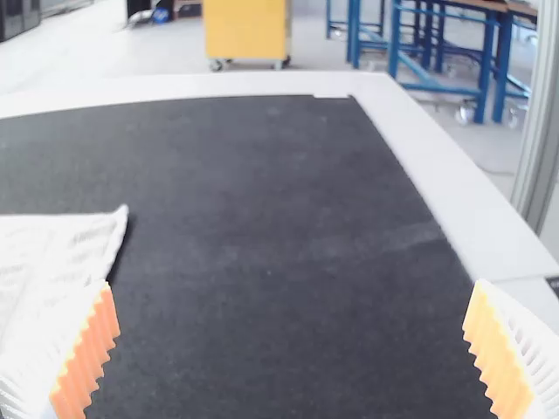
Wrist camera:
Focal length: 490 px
Checking: how far is the spot at [413, 235] from my camera right now? Round it.
Approximately 19 inches
What is the true 3D distance from the spot at [228, 18] to the spot at [520, 120]? Round it.
Approximately 96 inches
how far away is the spot at [141, 406] from the spot at [413, 235]
Round it.
Approximately 13 inches
Can you tell how much farther the camera is from the spot at [520, 120] than from the spot at [387, 232]? Round it.
Approximately 101 inches
How far back from the lens is the spot at [228, 18]? Round it.
Approximately 142 inches
In the actual world, the spot at [405, 380] is how far from the spot at [210, 16]? Round it.
Approximately 150 inches
quick check: the spot at [141, 406] or the spot at [210, 16] closer to cam?
The spot at [141, 406]
